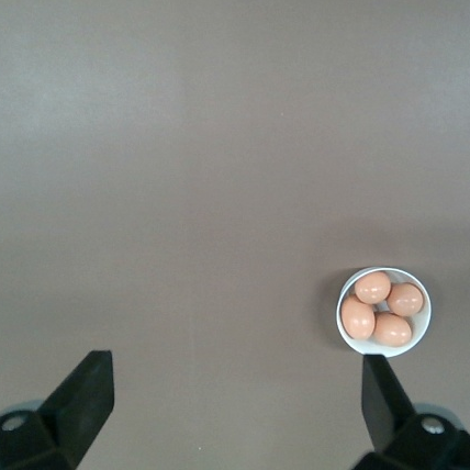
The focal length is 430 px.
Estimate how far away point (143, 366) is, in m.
0.58
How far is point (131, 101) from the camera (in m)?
0.53
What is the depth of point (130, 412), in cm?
59.1
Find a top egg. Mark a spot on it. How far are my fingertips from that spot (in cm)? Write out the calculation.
Where the fingertips would meet: at (241, 362), depth: about 16.4 cm
Top egg: at (372, 288), depth: about 51.9 cm
Ahead = object depth - fingertip depth = 51.9 - 16.4 = 35.5 cm
Right of the fingertips: about 13.7 cm
Down from the fingertips: about 3.8 cm
Distance = sqrt(ahead^2 + right^2 + down^2) = sqrt(35.5^2 + 13.7^2 + 3.8^2) = 38.2 cm
